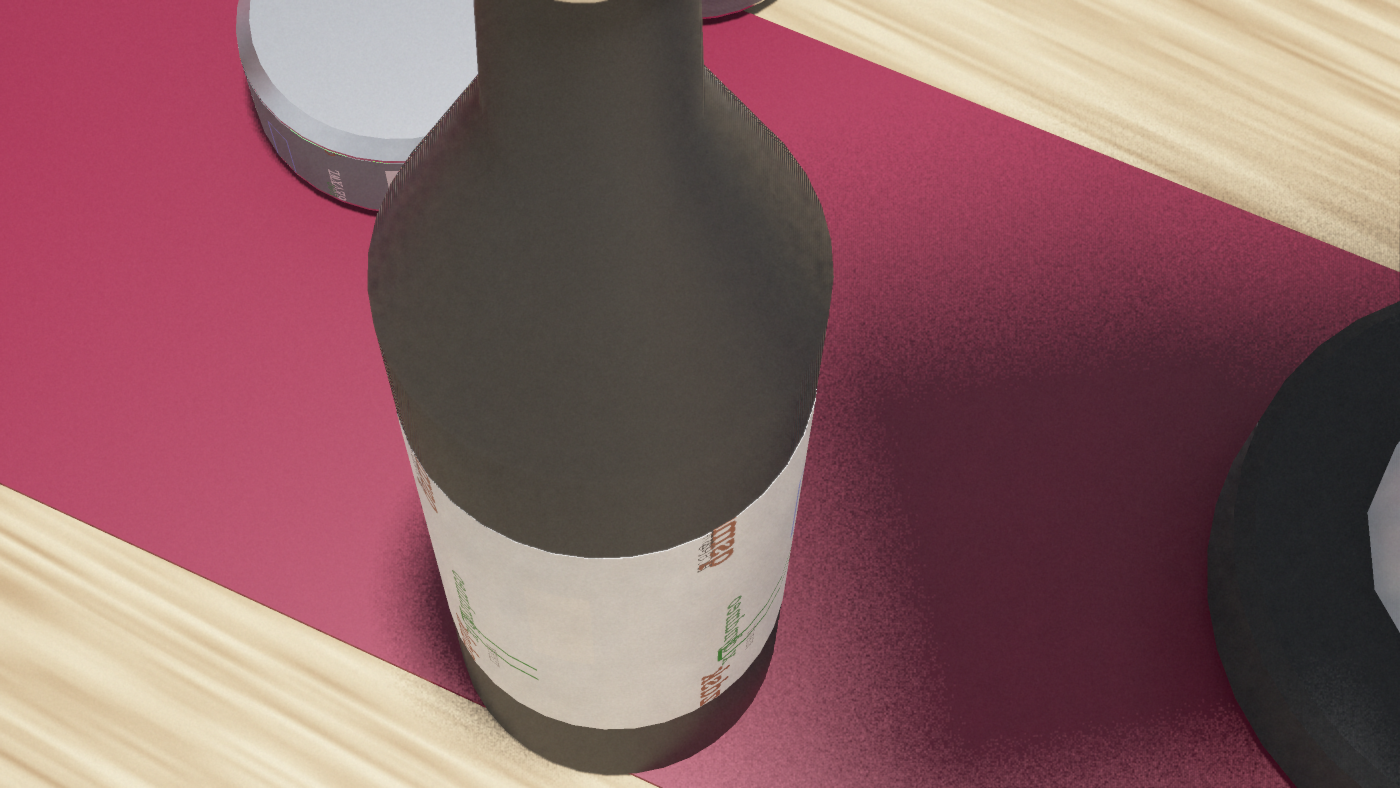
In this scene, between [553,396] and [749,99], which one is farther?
[749,99]

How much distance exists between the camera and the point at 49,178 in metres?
0.577

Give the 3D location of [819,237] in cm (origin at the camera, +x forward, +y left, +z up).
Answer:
(35.7, -1.9, 2.5)

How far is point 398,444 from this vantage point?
0.549m

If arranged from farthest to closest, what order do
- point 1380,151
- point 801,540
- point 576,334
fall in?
point 1380,151 > point 801,540 > point 576,334

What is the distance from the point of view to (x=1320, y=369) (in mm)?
523

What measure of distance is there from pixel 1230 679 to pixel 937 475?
85mm

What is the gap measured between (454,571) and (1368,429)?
0.733ft

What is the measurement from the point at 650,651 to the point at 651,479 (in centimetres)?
9.1

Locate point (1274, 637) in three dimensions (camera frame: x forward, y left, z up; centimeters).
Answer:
(49.7, -12.9, -5.5)

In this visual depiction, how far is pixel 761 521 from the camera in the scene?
1.303 feet

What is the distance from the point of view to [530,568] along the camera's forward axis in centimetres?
39.0

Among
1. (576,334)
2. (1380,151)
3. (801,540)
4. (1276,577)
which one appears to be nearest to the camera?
(576,334)

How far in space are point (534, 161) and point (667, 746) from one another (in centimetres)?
22.7

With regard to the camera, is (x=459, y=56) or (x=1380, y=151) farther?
(x=1380, y=151)

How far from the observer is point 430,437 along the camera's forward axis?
36.1 centimetres

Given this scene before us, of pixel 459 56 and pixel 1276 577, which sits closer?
pixel 1276 577

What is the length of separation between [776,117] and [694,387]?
0.860 feet

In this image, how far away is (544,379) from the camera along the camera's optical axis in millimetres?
332

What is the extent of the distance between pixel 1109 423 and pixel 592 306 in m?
0.262

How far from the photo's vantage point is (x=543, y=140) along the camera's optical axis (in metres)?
0.297

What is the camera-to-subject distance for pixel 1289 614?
1.634 feet

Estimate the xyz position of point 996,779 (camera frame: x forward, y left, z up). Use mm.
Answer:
(517, -69, -90)
